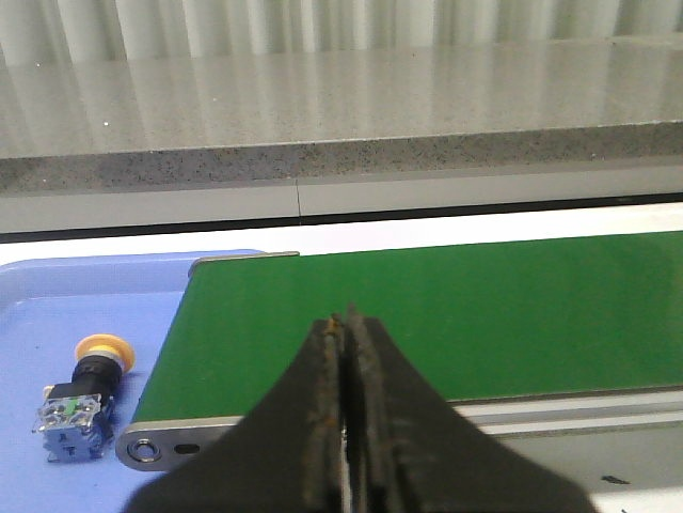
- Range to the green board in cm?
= 30.2
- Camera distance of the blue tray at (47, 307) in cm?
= 45.5
